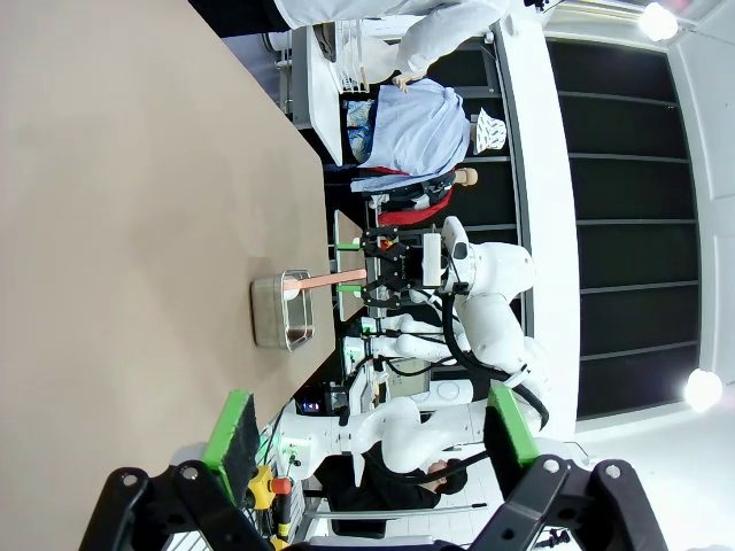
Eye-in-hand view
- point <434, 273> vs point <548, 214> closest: Point <434, 273>
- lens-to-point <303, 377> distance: 0.87 metres
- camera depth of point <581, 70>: 4.13 metres
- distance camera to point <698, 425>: 3.76 metres
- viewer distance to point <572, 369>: 4.41 metres
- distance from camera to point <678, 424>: 3.93 metres
